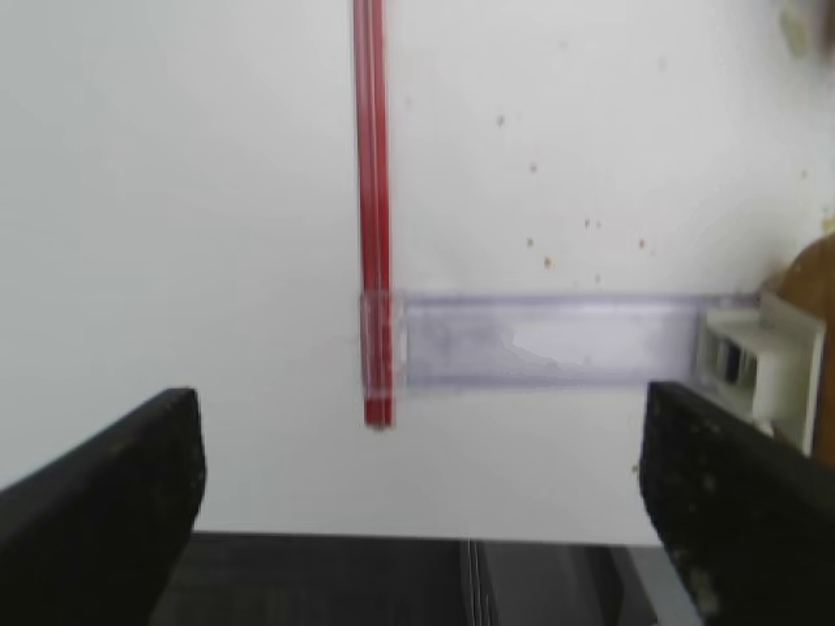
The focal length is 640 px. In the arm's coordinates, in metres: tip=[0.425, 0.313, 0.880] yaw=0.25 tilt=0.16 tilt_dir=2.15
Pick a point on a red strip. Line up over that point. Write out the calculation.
Red strip: pixel (372, 140)
Going straight down, the gripper lands at: (435, 288)
Offset right in the picture ≈ -0.021 m
Offset up in the picture ≈ 0.054 m
Picture right, in the arm's axes = (cos(yaw), sin(yaw)) = (cos(0.25), sin(0.25)) = (0.969, 0.247)
Picture up, in the arm's axes = (-sin(yaw), cos(yaw)) = (-0.247, 0.969)
Move = offset right · picture right + offset up · picture up = -0.021 · (0.969, 0.247) + 0.054 · (-0.247, 0.969) = (-0.034, 0.047) m
Target = tip + move = (0.425, 0.313) + (-0.034, 0.047) = (0.391, 0.360) m
Distance to move = √((-0.034)² + 0.047²) = 0.058 m
Lined up before the move (within 0.02 m)? 0.058 ≥ 0.02, so no
